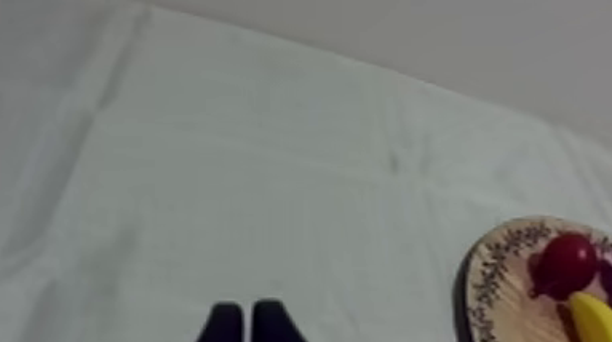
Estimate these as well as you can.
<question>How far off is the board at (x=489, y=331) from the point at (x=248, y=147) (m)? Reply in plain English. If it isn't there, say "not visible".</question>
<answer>They're about 0.238 metres apart.</answer>
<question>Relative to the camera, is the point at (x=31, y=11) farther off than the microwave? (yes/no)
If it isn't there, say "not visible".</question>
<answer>not visible</answer>
